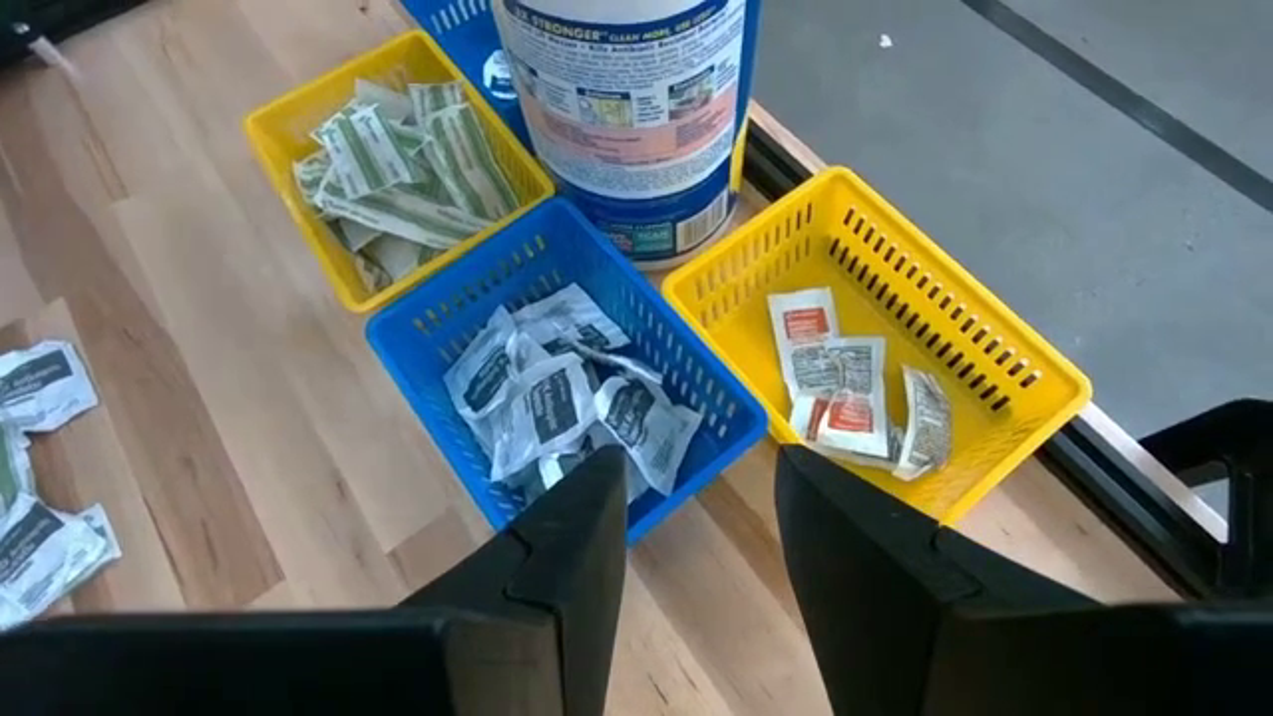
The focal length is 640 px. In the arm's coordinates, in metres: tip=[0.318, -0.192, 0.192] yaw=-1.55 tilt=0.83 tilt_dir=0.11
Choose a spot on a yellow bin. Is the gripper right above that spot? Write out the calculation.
Yellow bin: at (832, 239)
Going straight down, the gripper lands at: (712, 599)
Error right in the image ≈ 0.070 m
Error up in the image ≈ 0.176 m
Image right, in the arm's axes = (cos(yaw), sin(yaw)) = (cos(-1.55), sin(-1.55)) = (0.021, -1.000)
Image up, in the arm's axes = (-sin(yaw), cos(yaw)) = (1.000, 0.021)
Move = error right * image right + error up * image up = 0.070 * (0.021, -1.000) + 0.176 * (1.000, 0.021) = (0.177, -0.066) m
Goal = tip + move = (0.318, -0.192) + (0.177, -0.066) = (0.495, -0.258) m
Distance to move = sqrt(0.177^2 + (-0.066)^2) = 0.189 m
Lined up (within 0.02 m)? 0.189 >= 0.02, so no
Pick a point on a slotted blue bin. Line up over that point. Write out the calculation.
Slotted blue bin: at (549, 251)
Going straight down, the gripper lands at: (712, 599)
Error right in the image ≈ -0.076 m
Error up in the image ≈ 0.163 m
Image right, in the arm's axes = (cos(yaw), sin(yaw)) = (cos(-1.55), sin(-1.55)) = (0.021, -1.000)
Image up, in the arm's axes = (-sin(yaw), cos(yaw)) = (1.000, 0.021)
Move = error right * image right + error up * image up = -0.076 * (0.021, -1.000) + 0.163 * (1.000, 0.021) = (0.161, 0.079) m
Goal = tip + move = (0.318, -0.192) + (0.161, 0.079) = (0.479, -0.113) m
Distance to move = sqrt(0.161^2 + 0.079^2) = 0.179 m
Lined up to begin with (within 0.02 m)? 0.179 >= 0.02, so no
